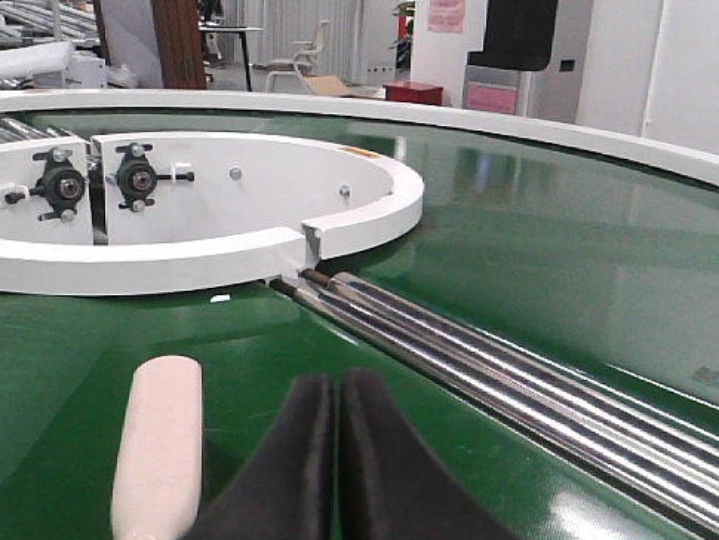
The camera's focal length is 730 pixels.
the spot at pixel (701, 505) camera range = 412 mm
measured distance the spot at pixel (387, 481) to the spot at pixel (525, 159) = 1257 mm
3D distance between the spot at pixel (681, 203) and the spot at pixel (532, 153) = 361 mm
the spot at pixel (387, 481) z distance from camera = 84 mm
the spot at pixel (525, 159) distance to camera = 1289 mm
